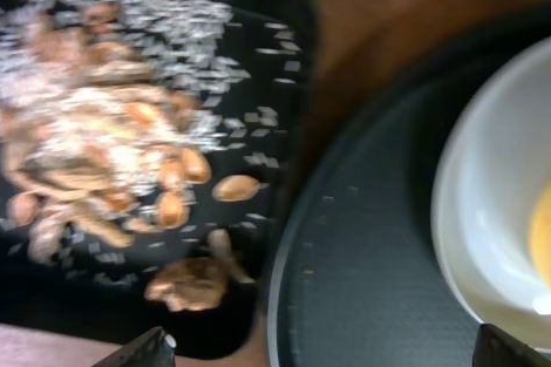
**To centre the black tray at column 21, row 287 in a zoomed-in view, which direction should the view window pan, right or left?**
left

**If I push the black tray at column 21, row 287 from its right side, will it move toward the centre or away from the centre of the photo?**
away from the centre

